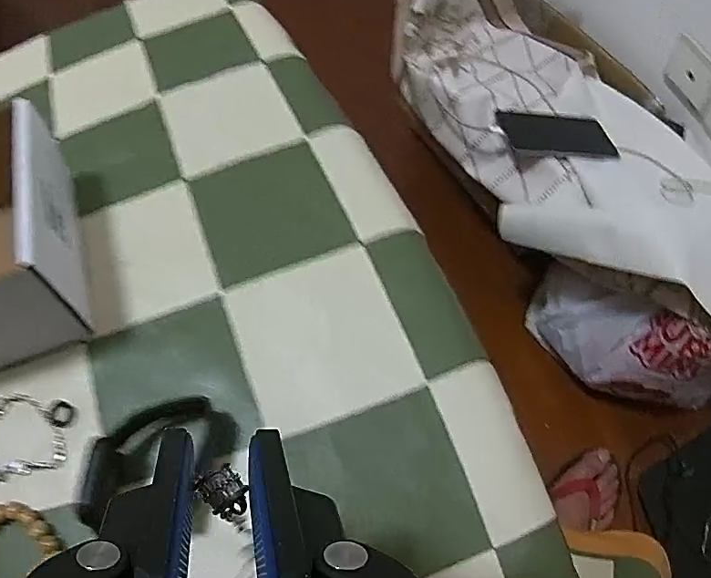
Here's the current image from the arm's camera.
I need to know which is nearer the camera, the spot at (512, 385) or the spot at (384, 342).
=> the spot at (384, 342)
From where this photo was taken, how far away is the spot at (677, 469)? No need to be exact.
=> Depth: 24 in.
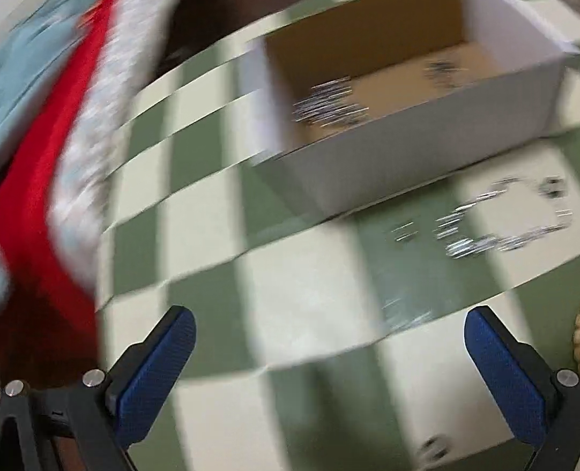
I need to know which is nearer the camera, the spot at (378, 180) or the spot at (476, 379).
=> the spot at (476, 379)
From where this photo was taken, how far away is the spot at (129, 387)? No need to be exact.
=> Depth: 3 in.
